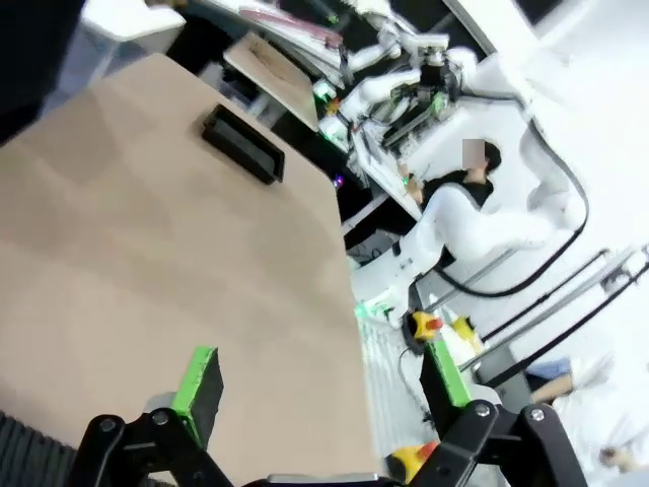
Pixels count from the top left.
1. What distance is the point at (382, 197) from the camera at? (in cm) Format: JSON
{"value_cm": 212.8}
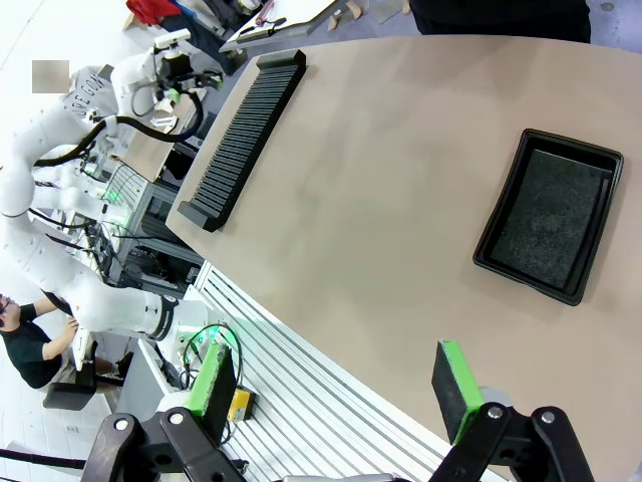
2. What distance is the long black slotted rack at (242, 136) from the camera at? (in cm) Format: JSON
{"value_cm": 84.7}
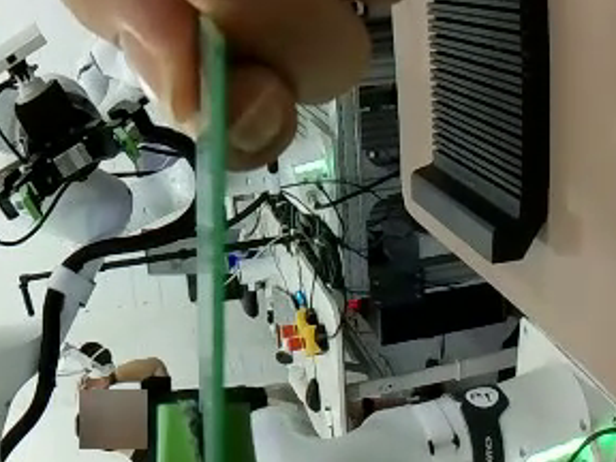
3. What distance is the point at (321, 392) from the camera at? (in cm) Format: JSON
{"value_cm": 229.3}
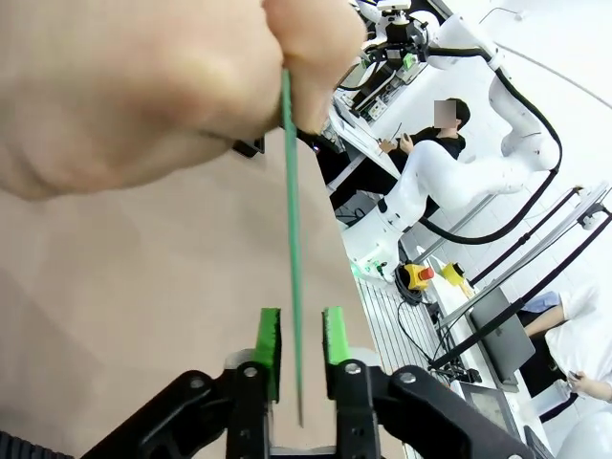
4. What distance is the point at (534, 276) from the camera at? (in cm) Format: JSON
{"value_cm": 224.8}
